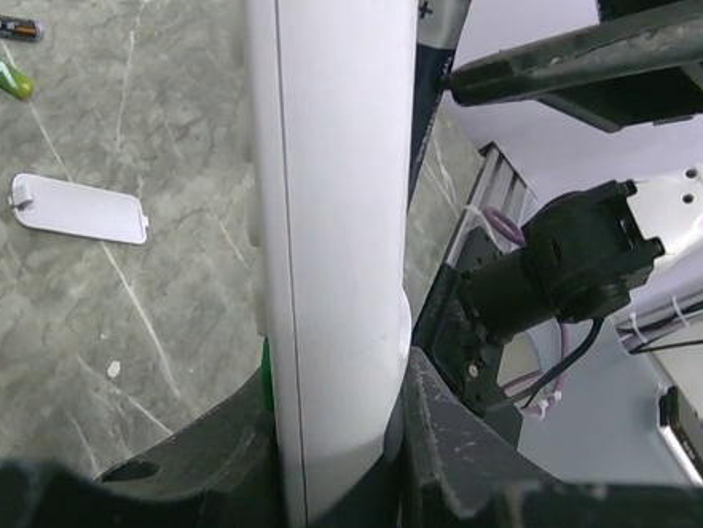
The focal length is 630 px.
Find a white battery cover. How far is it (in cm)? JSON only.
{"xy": [78, 209], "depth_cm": 28.7}
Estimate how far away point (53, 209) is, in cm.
27.7
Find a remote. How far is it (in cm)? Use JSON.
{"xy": [335, 216], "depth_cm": 7.2}
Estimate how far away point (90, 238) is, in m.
0.287
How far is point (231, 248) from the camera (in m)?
0.354
